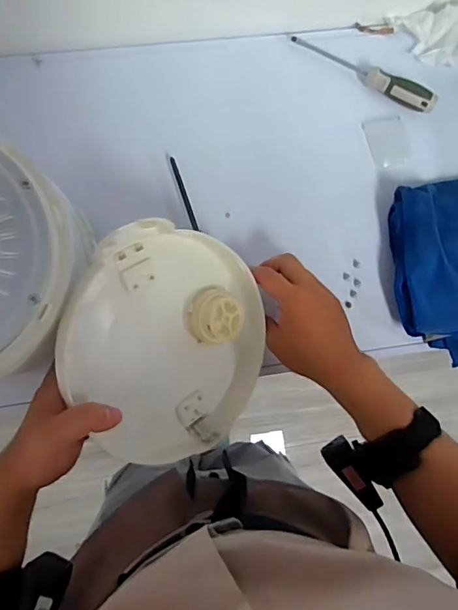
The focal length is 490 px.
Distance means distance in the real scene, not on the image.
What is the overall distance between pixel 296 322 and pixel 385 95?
1.051 ft

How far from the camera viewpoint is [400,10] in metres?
0.593

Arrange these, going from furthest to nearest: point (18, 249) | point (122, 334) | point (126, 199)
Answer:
1. point (126, 199)
2. point (122, 334)
3. point (18, 249)

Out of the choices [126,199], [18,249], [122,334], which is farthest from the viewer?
[126,199]

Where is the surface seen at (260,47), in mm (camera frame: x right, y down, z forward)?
(37, -300, 568)

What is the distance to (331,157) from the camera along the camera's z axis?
58.4cm

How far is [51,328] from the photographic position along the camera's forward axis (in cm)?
37.3

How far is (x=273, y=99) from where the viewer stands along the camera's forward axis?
0.569 m

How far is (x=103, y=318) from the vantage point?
42.6cm

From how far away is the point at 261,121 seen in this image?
1.869ft

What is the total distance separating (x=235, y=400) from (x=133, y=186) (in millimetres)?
273

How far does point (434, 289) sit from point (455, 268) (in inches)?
1.33

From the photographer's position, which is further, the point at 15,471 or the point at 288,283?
the point at 288,283

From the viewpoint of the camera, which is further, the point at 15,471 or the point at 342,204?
the point at 342,204

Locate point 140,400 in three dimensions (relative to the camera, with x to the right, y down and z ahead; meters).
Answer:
(-0.081, 0.087, 0.444)

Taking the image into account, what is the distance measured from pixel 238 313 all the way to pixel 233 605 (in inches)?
9.55

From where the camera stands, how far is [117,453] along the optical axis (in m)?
0.420

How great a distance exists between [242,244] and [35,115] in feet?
0.918

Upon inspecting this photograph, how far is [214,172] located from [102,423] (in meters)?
0.324

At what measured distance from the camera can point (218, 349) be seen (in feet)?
1.593

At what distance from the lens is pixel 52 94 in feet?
1.839

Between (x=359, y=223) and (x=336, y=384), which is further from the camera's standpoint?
(x=359, y=223)

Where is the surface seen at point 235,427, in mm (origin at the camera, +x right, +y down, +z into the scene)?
(21, 372, 1484)
